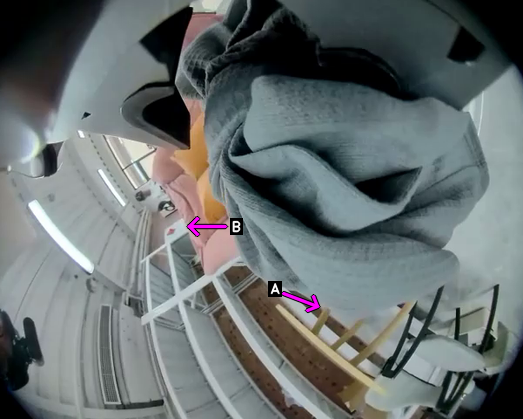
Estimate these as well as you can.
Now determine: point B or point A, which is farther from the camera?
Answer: point A
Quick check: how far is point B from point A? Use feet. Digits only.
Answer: 5.0
